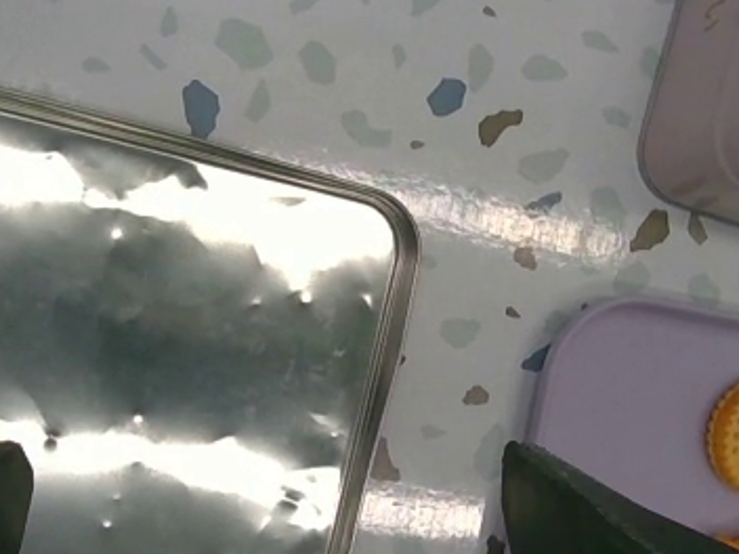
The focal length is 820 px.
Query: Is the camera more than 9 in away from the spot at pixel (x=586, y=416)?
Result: Yes
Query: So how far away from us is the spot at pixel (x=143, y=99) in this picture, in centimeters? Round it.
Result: 28 cm
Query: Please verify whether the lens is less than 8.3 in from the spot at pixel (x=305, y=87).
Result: No
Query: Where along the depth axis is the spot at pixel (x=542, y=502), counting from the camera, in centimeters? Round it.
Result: 12 cm
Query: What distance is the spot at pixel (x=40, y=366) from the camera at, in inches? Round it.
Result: 11 in
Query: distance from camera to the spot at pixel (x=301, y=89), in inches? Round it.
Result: 11 in
